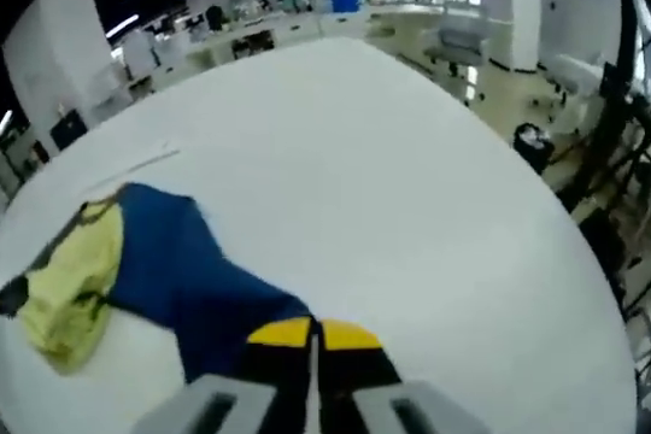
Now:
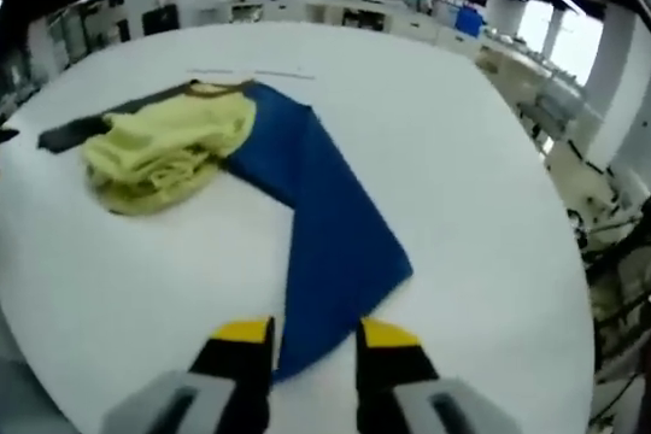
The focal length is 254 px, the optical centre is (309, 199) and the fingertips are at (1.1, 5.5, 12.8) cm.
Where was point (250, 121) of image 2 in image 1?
[118, 243]
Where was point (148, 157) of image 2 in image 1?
[53, 321]
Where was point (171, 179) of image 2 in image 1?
[76, 336]
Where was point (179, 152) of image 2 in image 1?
[69, 309]
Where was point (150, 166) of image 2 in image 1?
[57, 330]
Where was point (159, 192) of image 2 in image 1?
[74, 350]
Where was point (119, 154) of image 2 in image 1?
[37, 324]
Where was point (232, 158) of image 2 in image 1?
[112, 294]
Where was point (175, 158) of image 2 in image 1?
[70, 316]
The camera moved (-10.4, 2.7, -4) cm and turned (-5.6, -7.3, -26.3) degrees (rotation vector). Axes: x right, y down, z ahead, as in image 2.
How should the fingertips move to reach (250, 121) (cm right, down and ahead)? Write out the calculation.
In image 1: (118, 243)
Lens distortion: too large to triangulate
Depth ~ 27.9 cm
Right of the camera ~ -6.9 cm
Down from the camera ~ -9.1 cm
Offset = (right, down, depth) - fingertips = (-6.9, -9.1, 27.9) - (1.1, 5.5, 12.8) = (-8.0, -14.6, 15.1) cm
Between the fingers? no
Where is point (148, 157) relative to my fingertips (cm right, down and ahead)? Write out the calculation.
In image 1: (53, 321)
Lens distortion: too large to triangulate
Depth ~ 20.2 cm
Right of the camera ~ -15.1 cm
Down from the camera ~ -4.0 cm
Offset = (right, down, depth) - fingertips = (-15.1, -4.0, 20.2) - (1.1, 5.5, 12.8) = (-16.2, -9.5, 7.4) cm
Between the fingers? no
